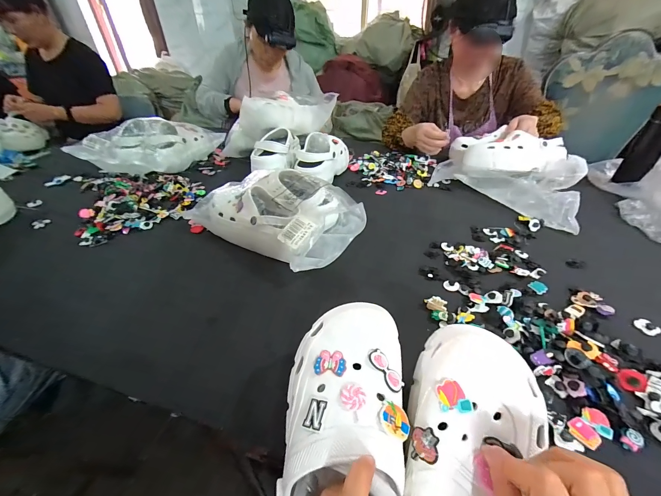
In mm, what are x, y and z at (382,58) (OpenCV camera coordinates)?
(438, -1604, 2433)

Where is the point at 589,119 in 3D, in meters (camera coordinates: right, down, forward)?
(1.072, -0.531, 1.188)

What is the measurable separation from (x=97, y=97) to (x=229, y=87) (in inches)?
27.05

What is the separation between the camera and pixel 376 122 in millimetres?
1962

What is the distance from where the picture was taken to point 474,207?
0.688 meters

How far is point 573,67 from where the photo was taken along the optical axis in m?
1.116

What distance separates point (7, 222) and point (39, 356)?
0.299 m

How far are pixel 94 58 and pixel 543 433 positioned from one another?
2.012 metres

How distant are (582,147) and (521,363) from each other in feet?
4.782

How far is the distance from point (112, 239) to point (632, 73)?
1773 mm

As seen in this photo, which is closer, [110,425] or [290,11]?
[110,425]

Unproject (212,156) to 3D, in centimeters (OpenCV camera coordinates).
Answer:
(-37.4, -29.0, 90.9)

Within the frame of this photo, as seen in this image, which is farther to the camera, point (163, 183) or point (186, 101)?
point (186, 101)

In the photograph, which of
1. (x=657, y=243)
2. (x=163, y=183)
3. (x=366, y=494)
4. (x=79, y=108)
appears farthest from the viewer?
(x=79, y=108)

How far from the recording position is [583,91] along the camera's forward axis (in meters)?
1.146

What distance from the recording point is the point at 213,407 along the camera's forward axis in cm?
106.8

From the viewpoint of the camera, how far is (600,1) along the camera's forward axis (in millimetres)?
1781

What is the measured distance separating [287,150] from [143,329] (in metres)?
0.644

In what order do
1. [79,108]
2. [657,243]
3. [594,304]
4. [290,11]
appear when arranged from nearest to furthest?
[594,304]
[657,243]
[290,11]
[79,108]

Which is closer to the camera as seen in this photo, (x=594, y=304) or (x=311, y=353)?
(x=311, y=353)

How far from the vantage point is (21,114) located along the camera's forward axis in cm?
106.4

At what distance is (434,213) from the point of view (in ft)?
2.223

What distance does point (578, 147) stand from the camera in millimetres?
1251
